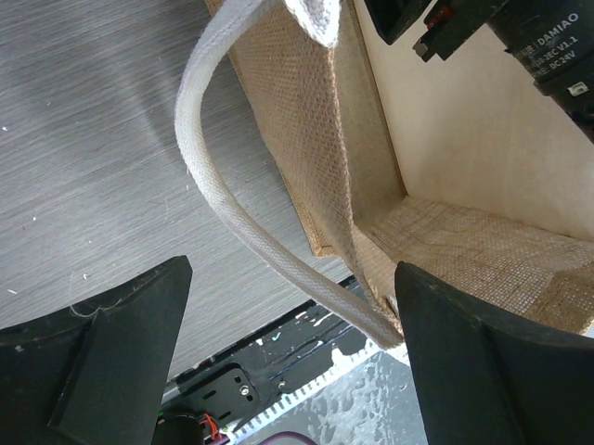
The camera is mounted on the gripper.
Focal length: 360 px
Q: left or right of the jaws: the white strap handle seen at (236, 16)
A: Left.
Q: How far ahead of your fingertips is the white strap handle seen at (236, 16), counting only the way the gripper faces? A rough figure will do.
A: Around 4 centimeters.
